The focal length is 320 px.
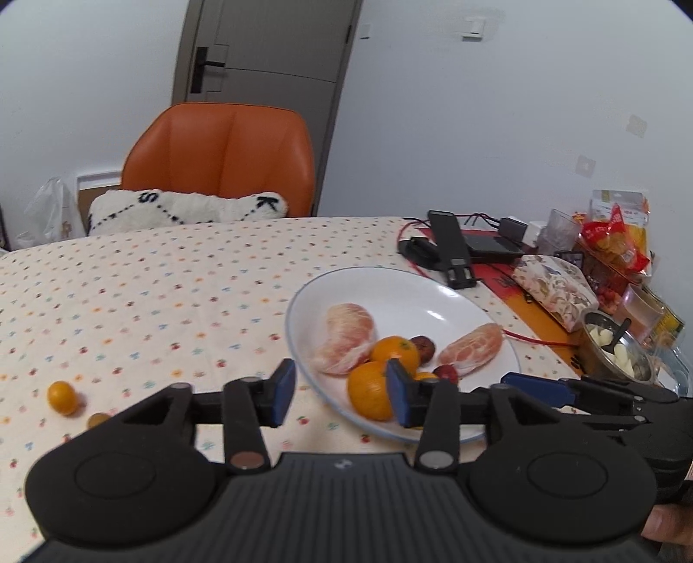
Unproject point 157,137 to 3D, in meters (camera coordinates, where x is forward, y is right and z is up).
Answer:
(0.610, -0.439, 0.359)

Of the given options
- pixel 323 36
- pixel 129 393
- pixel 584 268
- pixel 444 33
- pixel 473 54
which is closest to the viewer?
pixel 129 393

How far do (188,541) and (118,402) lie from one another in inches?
8.08

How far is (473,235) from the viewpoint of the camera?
1.825ft

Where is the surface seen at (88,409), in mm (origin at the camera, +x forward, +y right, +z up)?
(167, -184, -87)

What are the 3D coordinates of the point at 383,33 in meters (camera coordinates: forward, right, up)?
(1.160, 0.194, 1.211)

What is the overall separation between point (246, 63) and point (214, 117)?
2.866ft

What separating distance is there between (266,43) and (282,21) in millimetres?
149

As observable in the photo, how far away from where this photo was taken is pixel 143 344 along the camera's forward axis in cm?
23.3

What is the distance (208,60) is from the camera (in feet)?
3.660

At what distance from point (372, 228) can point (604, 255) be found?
515 millimetres

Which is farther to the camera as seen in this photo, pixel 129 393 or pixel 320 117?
pixel 320 117

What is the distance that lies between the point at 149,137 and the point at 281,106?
1.027 m

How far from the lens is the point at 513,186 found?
0.844 m

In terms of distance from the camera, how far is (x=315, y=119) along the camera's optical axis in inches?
61.94

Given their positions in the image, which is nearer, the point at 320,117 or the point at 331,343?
the point at 331,343

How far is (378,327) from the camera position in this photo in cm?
30.7

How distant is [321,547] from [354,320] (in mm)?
241

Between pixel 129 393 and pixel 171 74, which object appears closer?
pixel 129 393

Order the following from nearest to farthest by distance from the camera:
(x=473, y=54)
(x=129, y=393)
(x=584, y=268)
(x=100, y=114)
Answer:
1. (x=129, y=393)
2. (x=584, y=268)
3. (x=473, y=54)
4. (x=100, y=114)

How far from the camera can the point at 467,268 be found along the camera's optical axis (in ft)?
1.457

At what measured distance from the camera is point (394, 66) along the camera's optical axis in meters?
1.165

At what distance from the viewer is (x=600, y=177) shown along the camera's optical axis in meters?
0.592
